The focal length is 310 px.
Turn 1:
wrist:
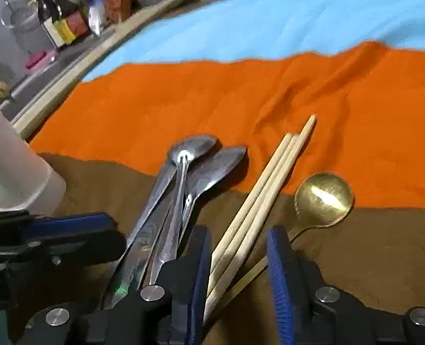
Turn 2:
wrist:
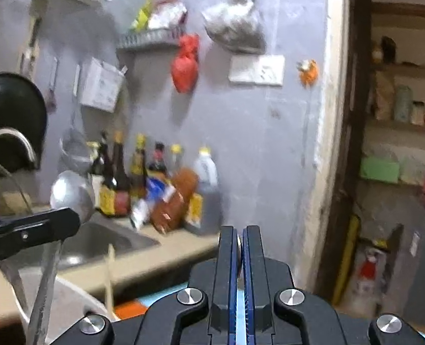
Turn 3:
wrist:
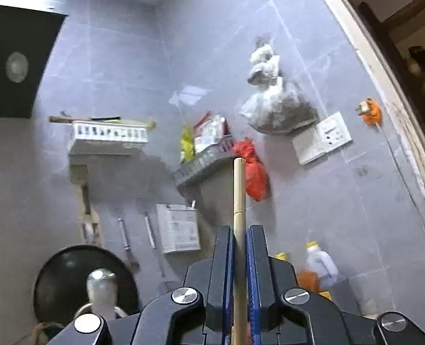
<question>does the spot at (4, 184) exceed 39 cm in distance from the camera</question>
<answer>Yes</answer>
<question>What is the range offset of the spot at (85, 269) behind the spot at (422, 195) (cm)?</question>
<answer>15.4 cm</answer>
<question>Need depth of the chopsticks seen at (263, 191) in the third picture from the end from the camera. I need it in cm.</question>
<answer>16.1 cm</answer>
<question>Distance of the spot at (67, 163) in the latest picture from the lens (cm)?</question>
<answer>91.7 cm</answer>
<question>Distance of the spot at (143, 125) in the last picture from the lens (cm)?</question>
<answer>101.0 cm</answer>
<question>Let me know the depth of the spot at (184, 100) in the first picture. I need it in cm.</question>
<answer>27.8 cm</answer>
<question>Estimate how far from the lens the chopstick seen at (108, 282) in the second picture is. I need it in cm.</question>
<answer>55.5 cm</answer>
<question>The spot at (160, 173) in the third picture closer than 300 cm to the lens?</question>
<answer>Yes</answer>
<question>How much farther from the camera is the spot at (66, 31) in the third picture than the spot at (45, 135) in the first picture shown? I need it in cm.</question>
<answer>70.3 cm</answer>
